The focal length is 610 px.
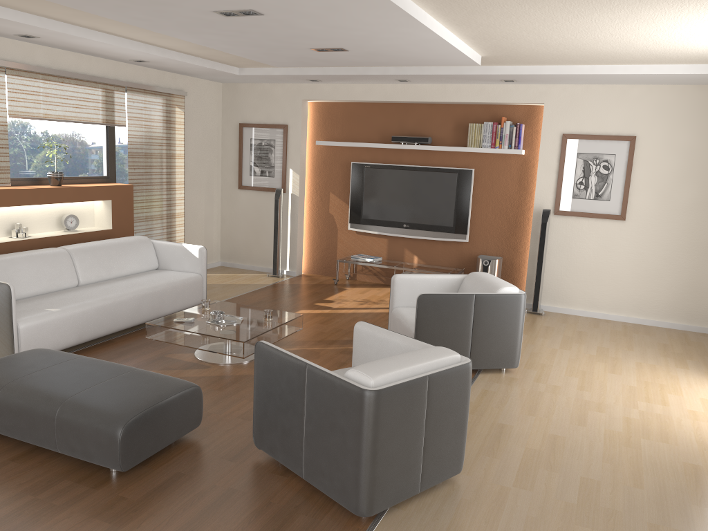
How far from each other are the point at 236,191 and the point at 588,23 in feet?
17.9

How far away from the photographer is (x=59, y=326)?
4669mm

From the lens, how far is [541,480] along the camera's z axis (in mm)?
3273

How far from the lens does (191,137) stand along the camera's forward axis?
7831 mm

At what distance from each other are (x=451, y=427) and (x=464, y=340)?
1721mm

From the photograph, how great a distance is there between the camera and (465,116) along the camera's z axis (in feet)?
24.0

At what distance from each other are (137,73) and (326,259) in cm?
326

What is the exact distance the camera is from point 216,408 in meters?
3.97

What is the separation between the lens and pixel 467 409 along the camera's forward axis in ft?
10.3

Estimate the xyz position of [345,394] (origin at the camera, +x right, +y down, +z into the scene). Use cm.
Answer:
(-4, 58, 276)

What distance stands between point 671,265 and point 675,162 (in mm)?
1071

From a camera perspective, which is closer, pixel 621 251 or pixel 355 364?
pixel 355 364

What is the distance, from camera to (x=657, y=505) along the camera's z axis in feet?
10.1

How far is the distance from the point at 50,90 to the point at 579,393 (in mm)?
5410

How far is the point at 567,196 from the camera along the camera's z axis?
6758 mm

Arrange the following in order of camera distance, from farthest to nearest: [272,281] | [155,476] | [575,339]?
[272,281] > [575,339] > [155,476]

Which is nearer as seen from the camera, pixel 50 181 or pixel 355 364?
pixel 355 364

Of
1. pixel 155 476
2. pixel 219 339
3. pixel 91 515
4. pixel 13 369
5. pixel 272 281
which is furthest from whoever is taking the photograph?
pixel 272 281

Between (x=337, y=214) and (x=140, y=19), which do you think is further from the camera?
(x=337, y=214)

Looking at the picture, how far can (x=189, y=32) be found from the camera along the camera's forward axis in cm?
466

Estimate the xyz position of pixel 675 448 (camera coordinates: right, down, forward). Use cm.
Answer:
(196, 111, 373)

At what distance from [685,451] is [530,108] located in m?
4.43

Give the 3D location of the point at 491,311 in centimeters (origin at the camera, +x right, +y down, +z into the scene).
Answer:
(106, 35, 473)
